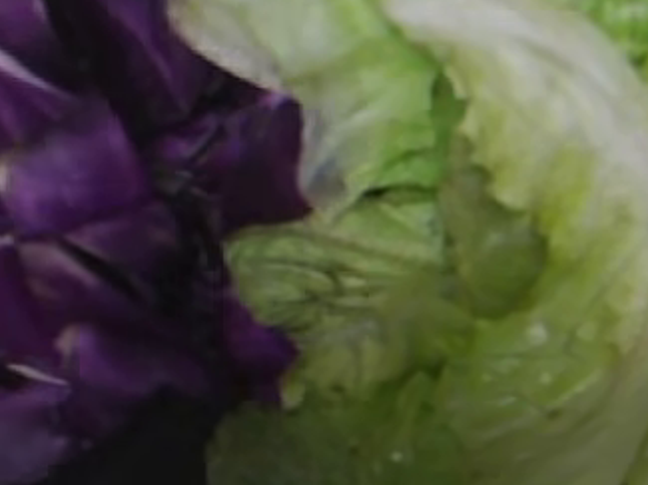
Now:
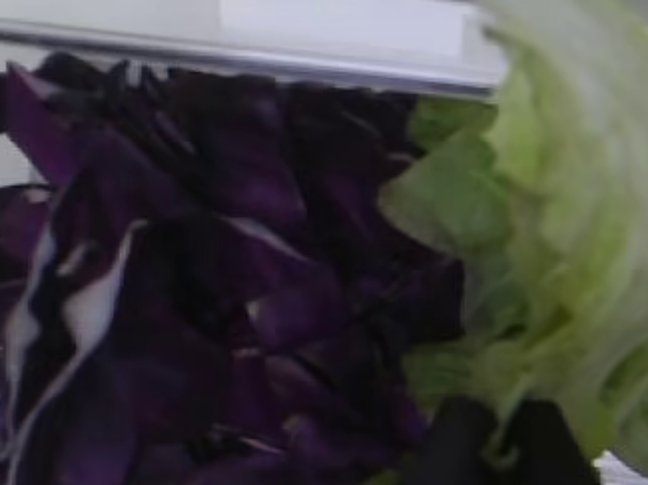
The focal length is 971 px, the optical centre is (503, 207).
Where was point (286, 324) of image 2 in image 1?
[48, 197]
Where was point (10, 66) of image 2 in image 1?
out of view
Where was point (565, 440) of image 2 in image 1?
on the gripper
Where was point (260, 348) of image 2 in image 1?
[14, 233]
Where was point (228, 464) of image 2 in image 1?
out of view
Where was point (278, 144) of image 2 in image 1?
out of view
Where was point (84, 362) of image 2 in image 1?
out of view
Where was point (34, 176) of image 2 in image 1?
out of view
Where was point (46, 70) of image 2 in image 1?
out of view
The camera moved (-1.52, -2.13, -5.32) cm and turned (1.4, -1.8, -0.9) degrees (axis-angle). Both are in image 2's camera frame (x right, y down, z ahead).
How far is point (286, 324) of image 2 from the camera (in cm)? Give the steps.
In image 1: (48, 197)
Lens distortion: small
Without the rotation = (48, 197) rotated by (-1.4, 1.8, 0.9) degrees = (85, 214)
Shift in x = 85 - 286 = -201 px
Pixels from centre = 85 - 503 = -418 px
Depth = (focal length * move right - pixels from centre * move ahead) / shift = (971 * (-1.52) - (-418) * (-5.32)) / (-201) = (-1475.92 - 2223.76) / (-201) = -3699.68 / (-201) = 18.4 cm
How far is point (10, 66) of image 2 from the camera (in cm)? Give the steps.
In image 1: out of view, so can't triangulate
Depth ~ 18.1 cm
